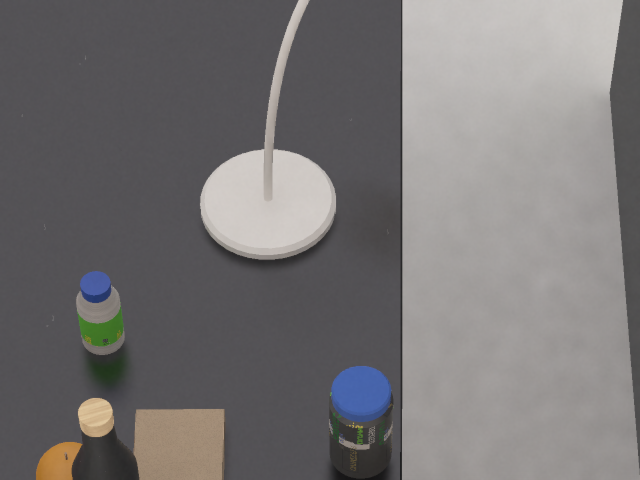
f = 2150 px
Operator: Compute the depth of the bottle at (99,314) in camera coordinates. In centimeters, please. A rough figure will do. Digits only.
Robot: 214
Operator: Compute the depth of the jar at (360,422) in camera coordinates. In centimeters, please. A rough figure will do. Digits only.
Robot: 203
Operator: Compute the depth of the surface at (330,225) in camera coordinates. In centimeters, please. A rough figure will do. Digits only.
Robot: 229
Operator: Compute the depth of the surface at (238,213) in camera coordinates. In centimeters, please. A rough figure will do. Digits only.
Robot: 229
